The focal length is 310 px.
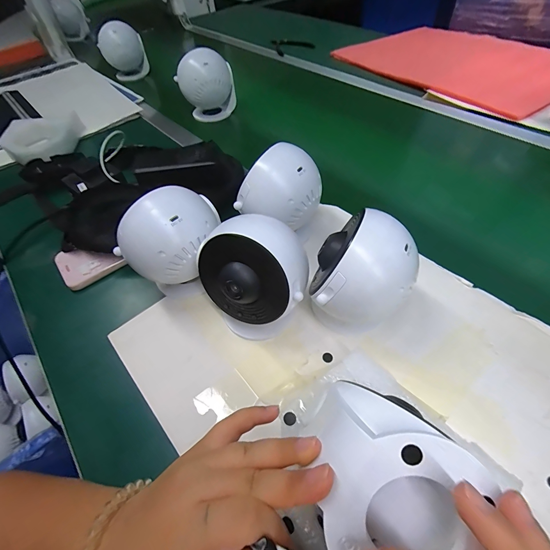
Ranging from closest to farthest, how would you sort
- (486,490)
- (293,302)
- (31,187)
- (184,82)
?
(486,490) → (293,302) → (31,187) → (184,82)

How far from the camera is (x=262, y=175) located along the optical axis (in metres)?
0.347

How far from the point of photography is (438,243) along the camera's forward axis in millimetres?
1217

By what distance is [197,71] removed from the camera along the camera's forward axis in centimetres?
60.7

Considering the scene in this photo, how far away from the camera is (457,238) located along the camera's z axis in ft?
3.836

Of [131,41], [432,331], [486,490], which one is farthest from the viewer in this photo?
[131,41]

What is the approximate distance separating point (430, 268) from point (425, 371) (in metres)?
0.133

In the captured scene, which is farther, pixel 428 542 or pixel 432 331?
pixel 432 331

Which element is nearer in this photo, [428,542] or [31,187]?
[428,542]

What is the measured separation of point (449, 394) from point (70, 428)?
361 millimetres

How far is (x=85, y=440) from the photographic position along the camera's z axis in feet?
0.961

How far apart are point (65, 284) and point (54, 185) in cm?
25.6

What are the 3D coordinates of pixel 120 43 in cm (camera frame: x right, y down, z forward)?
(-40.4, -60.7, 81.9)

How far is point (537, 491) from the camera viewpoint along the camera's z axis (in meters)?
0.243

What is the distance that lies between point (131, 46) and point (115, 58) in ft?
0.181

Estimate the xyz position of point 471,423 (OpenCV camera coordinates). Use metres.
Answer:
(0.174, 0.132, 0.277)

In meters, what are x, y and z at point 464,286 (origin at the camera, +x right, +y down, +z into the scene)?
(0.220, 0.013, 0.363)

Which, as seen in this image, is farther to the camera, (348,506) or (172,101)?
(172,101)

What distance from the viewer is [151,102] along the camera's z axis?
0.968 metres

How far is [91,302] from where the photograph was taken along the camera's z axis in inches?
15.44

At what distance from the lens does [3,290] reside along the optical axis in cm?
66.1

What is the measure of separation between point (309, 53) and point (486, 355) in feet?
3.224

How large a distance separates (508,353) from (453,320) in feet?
0.182
